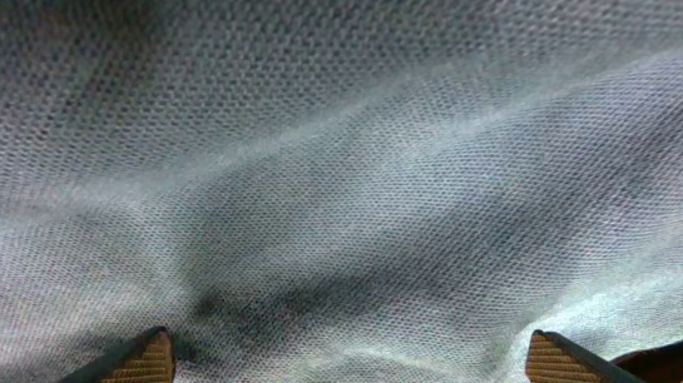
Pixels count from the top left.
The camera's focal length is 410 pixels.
<question>Does point (271, 214) fall at a range of less than 4 cm from the camera? True or false?</question>
<answer>False.</answer>
<question>what depth is point (464, 159) at
[cm] Number only.</question>
<answer>8.2</answer>
<question>How far off is point (105, 238) from whoever took this picture, in cm? Number only.</question>
<answer>9.0</answer>
<question>Please report the distance between the lens and point (33, 224). [cm] Number only.</question>
<answer>8.5</answer>
<question>From the camera, how far is point (417, 242), in cm? Number only.</question>
<answer>9.5</answer>
<question>Distance from camera: which is greater, point (67, 338) or point (354, 133)?</question>
<answer>point (67, 338)</answer>
